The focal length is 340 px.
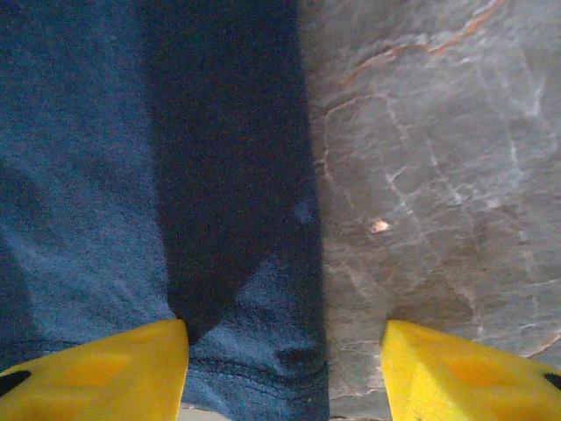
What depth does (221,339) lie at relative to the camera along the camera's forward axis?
9.5cm

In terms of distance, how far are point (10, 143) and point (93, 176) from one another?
20 mm

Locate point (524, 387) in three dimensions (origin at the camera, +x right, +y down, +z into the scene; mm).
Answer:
(42, 31, 59)

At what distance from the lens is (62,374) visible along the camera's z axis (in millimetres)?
65

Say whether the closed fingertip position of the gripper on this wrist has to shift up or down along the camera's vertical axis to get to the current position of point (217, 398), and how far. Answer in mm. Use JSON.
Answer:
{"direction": "down", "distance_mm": 24}

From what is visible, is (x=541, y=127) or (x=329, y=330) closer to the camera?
(x=541, y=127)

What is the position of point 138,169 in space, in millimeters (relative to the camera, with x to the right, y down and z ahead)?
(-32, -8, 75)

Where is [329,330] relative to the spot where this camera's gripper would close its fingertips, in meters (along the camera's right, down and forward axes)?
(0.012, -0.001, 0.001)

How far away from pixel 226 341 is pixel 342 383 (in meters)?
0.040

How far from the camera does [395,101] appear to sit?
6.2 centimetres

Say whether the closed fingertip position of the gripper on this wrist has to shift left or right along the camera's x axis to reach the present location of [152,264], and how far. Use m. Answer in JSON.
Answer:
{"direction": "left", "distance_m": 0.034}

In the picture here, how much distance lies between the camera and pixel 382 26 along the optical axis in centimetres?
5.7

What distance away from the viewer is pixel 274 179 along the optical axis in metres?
0.072

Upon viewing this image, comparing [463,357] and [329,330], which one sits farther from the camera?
[329,330]

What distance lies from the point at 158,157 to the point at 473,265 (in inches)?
2.91

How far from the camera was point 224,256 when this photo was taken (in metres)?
0.083

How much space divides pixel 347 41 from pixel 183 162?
0.040 metres

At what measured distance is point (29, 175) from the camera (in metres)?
0.081

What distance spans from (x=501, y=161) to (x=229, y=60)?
0.055 meters

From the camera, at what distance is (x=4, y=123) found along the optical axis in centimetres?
7.4

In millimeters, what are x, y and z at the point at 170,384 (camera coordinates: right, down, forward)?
(-27, 42, 81)

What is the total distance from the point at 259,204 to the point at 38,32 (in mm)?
54

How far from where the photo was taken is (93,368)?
7.1 centimetres

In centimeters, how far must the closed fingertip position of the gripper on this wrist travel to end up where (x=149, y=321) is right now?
3.9
